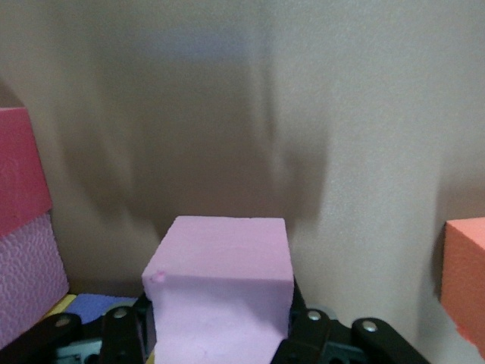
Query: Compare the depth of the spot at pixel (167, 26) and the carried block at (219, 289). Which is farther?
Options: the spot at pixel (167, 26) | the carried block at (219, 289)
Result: the spot at pixel (167, 26)
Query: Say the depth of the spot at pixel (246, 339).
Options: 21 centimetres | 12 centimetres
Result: 12 centimetres
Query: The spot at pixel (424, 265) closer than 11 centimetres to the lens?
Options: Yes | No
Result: No
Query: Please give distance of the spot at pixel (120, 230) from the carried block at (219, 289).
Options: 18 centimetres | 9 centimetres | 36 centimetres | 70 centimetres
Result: 9 centimetres
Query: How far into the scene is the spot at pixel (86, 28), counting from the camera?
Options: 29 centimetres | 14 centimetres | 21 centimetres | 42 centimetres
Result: 14 centimetres
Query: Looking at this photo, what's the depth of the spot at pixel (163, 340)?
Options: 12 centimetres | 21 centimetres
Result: 12 centimetres
